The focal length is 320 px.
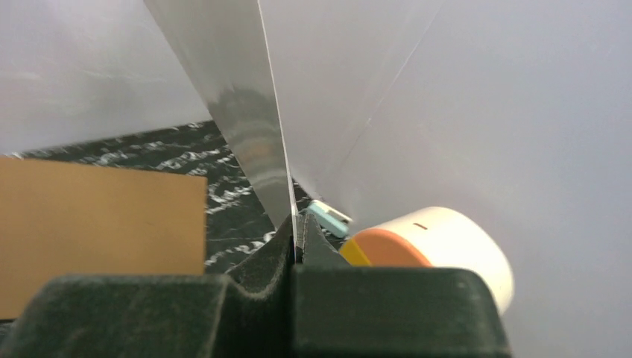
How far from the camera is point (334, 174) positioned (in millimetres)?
766

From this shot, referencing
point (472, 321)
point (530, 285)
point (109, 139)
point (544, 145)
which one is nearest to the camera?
point (472, 321)

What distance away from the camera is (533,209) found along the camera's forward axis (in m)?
0.512

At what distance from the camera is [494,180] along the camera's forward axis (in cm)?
54.0

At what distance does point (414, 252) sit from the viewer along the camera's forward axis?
42.7cm

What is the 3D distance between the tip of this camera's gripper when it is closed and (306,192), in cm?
66.7

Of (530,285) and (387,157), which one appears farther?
(387,157)

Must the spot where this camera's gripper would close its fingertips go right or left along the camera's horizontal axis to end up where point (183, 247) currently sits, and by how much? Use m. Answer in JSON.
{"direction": "left", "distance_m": 0.234}

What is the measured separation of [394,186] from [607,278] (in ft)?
1.173

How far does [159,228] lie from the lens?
1.955ft

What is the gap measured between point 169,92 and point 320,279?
852mm

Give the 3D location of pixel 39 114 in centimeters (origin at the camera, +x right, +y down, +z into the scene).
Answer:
(-52.8, -12.9, 60.8)

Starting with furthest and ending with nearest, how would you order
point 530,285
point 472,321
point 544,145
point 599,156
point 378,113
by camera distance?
point 378,113
point 530,285
point 544,145
point 599,156
point 472,321

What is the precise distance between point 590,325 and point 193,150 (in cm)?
83.0

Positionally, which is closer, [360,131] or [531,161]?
[531,161]

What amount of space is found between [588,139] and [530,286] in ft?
0.837

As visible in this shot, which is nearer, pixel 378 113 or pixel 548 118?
pixel 548 118

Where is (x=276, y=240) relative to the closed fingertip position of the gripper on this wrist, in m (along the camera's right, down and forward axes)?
(-0.005, 0.002, -0.043)

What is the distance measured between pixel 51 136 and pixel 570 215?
3.083 feet

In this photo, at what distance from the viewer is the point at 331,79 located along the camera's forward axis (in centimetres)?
70.5

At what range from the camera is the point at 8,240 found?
48.9cm

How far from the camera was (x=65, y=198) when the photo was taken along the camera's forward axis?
0.569m

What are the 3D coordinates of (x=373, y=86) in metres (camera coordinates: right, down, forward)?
(0.113, -0.190, 0.644)

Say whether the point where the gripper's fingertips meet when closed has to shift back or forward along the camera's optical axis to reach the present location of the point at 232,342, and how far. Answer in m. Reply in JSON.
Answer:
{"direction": "back", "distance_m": 0.110}

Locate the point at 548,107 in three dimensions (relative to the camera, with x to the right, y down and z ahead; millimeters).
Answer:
(338, -109, 466)

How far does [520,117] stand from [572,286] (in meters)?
0.277

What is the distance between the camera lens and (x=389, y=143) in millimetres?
653
